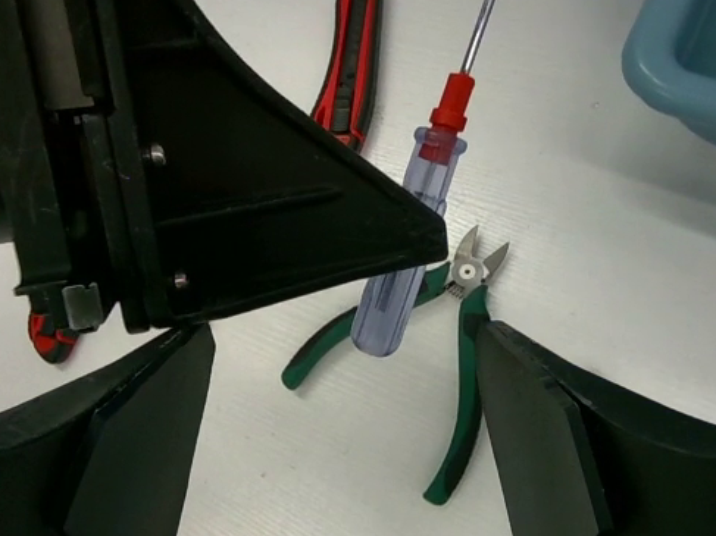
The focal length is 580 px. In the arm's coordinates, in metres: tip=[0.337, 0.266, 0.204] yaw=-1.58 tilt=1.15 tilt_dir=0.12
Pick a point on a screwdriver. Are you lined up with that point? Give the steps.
Screwdriver: pixel (390, 294)
Going straight down, the gripper lands at: (443, 377)
Error right in the image ≈ 0.007 m (measured in the arm's xy plane; from this camera angle, the point appears left of the landing spot)
Error up in the image ≈ 0.014 m
Image right, in the arm's axes = (cos(yaw), sin(yaw)) = (cos(-1.58), sin(-1.58)) = (-0.009, -1.000)
Image up, in the arm's axes = (-sin(yaw), cos(yaw)) = (1.000, -0.009)
Move = error right · image right + error up · image up = 0.007 · (-0.009, -1.000) + 0.014 · (1.000, -0.009) = (0.014, -0.007) m
Goal = tip + move = (0.337, 0.266) + (0.014, -0.007) = (0.351, 0.259) m
Length of the move = √(0.014² + (-0.007)²) = 0.016 m
Lined up (within 0.02 m)? 0.016 < 0.02, so yes
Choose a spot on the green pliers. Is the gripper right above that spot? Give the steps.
Green pliers: pixel (468, 269)
Going straight down, the gripper lands at: (443, 377)
Error right in the image ≈ 0.018 m
Error up in the image ≈ 0.059 m
Image right, in the arm's axes = (cos(yaw), sin(yaw)) = (cos(-1.58), sin(-1.58)) = (-0.009, -1.000)
Image up, in the arm's axes = (-sin(yaw), cos(yaw)) = (1.000, -0.009)
Move = error right · image right + error up · image up = 0.018 · (-0.009, -1.000) + 0.059 · (1.000, -0.009) = (0.059, -0.019) m
Goal = tip + move = (0.337, 0.266) + (0.059, -0.019) = (0.396, 0.247) m
Length of the move = √(0.059² + (-0.019)²) = 0.062 m
Lined up (within 0.02 m)? 0.062 ≥ 0.02, so no
